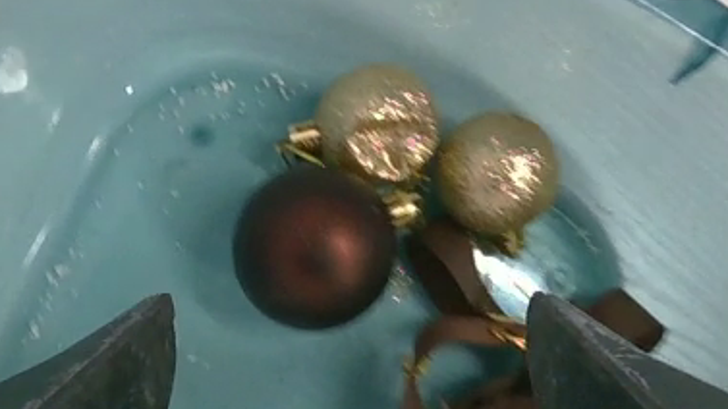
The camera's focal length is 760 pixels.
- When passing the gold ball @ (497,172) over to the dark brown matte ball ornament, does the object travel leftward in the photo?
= yes
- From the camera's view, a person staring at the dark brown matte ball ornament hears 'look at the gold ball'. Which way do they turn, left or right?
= right
